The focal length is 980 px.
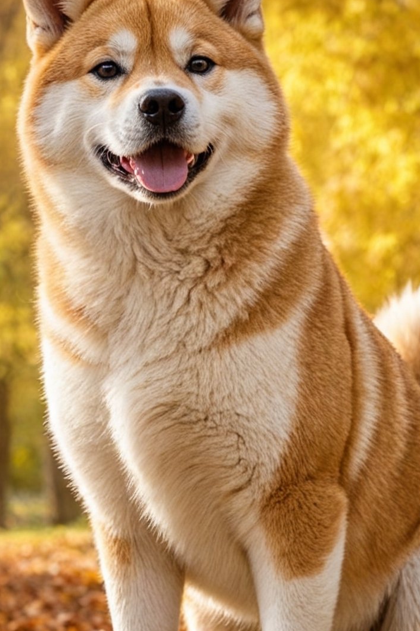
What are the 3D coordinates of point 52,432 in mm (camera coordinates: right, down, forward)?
(-443, 329, 2764)

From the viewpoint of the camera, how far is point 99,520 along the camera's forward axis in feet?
9.04

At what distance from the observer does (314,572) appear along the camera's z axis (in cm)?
245

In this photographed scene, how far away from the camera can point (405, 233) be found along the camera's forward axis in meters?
10.1

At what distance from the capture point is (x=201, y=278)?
8.46ft

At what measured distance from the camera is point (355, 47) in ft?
28.7

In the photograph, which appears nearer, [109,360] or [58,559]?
[109,360]

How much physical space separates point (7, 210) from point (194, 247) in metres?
14.0

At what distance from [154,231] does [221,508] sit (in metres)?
0.75

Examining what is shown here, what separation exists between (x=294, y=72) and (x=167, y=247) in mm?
6980

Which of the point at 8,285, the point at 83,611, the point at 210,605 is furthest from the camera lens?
the point at 8,285

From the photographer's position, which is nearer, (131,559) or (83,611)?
(131,559)

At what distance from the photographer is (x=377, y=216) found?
10.3 metres

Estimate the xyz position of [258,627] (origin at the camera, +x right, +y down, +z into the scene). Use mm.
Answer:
(144, 932, 2901)

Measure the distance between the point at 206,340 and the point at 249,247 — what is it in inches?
11.8

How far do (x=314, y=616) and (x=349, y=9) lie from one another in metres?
7.16

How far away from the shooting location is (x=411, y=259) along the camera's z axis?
10.3 meters

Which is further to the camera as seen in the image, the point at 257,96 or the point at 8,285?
the point at 8,285

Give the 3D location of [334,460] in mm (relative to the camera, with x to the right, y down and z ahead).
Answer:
(330, 385, 2574)

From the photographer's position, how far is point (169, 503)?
253 cm

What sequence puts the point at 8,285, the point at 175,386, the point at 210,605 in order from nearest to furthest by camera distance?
the point at 175,386
the point at 210,605
the point at 8,285

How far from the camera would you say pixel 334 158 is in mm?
12057

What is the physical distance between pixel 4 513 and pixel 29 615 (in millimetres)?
13203
